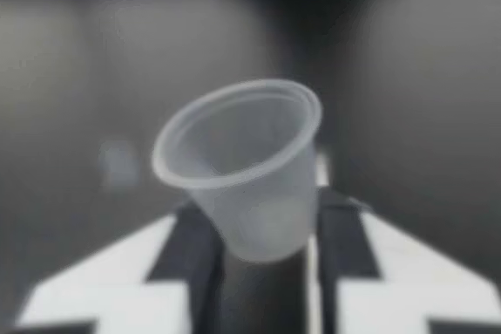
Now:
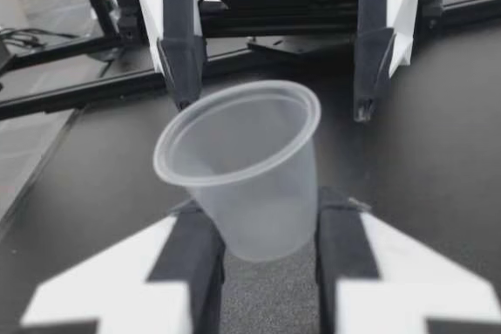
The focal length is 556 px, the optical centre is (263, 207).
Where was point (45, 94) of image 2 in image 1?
out of view
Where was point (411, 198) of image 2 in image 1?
[380, 112]
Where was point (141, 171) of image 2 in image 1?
[65, 55]
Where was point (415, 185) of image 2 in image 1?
[385, 99]
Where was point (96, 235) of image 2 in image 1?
out of view
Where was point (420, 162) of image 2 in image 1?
[393, 77]
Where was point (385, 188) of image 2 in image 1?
[351, 99]
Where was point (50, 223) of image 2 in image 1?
out of view
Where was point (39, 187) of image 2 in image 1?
out of view
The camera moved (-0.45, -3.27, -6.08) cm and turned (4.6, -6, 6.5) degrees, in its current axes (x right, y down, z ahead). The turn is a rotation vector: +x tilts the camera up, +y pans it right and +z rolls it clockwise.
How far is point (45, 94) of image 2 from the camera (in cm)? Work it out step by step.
In image 1: out of view, so can't triangulate
Depth by eye ~ 68.1 cm
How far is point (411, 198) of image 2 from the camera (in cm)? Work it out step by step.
In image 1: (380, 112)
Lens distortion: small
With the camera's turn undone = (380, 112) rotated by (-4.6, 6, -6.5) degrees = (431, 139)
Shift in y = 139 - 198 = -59 px
Pixels from centre = 139 - 207 = -68 px
Depth = (focal length * move down - pixels from centre * move ahead) / shift = (556 * (-3.27) - (-68) * (-6.08)) / (-59) = (-1818.12 - 413.44) / (-59) = -2231.56 / (-59) = 37.8 cm
